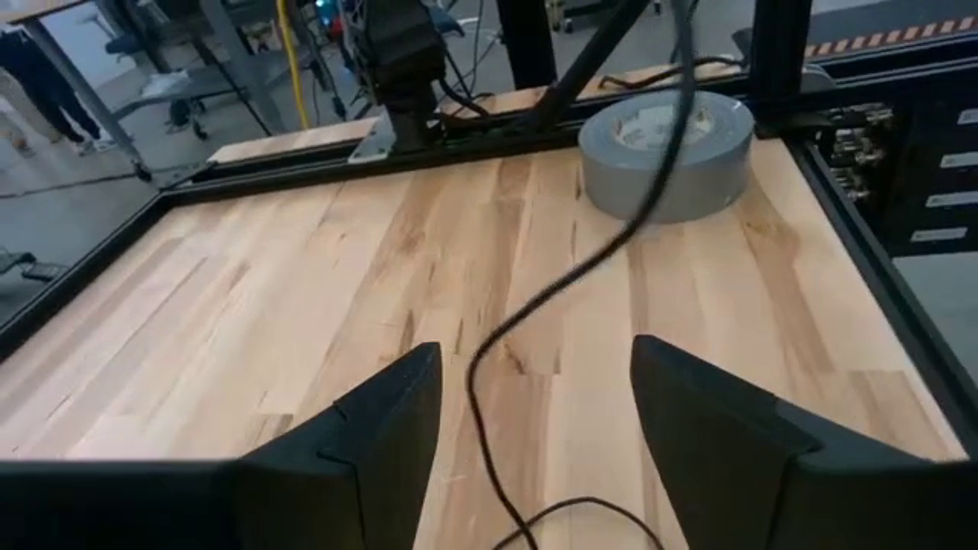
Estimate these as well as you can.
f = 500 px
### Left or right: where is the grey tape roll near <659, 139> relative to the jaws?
Right

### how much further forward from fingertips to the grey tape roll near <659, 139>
31.6 centimetres

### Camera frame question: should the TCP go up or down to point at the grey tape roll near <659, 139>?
Up

